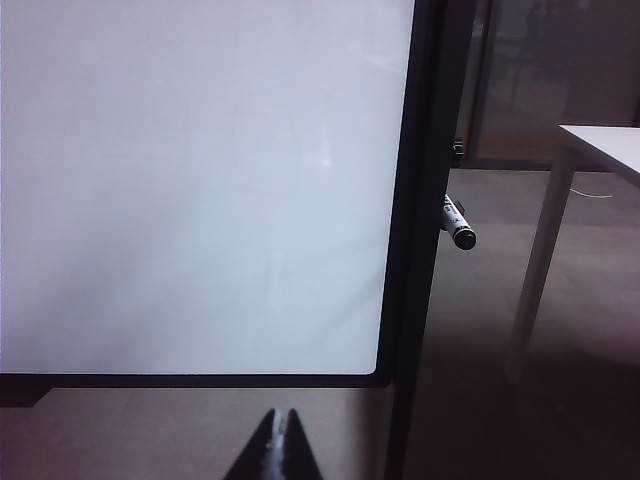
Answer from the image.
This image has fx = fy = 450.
Q1. what is distance of the table leg at [535, 281] to the camera
(in centimeters) Digits only.
A1. 121.0

Q2. Give the range difference of the spot at pixel [533, 188] relative to the spot at pixel [32, 320]. (in centimeters) Digits only.
A2. 232.3

Q3. How far away from the viewer does the spot at pixel [159, 212] sit? (in centimeters) Digits only.
A3. 36.5

